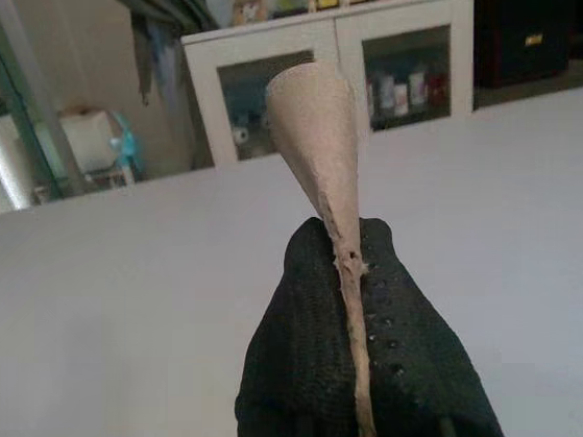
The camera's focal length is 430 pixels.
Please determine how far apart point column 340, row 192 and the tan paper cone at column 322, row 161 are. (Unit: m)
0.010 metres

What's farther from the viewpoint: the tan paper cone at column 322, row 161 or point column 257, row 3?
Point column 257, row 3

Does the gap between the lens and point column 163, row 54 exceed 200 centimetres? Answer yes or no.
No

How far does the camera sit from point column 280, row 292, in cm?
7.4 centimetres

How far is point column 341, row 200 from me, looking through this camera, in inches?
3.3 inches

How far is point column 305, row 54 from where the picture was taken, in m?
0.894 metres

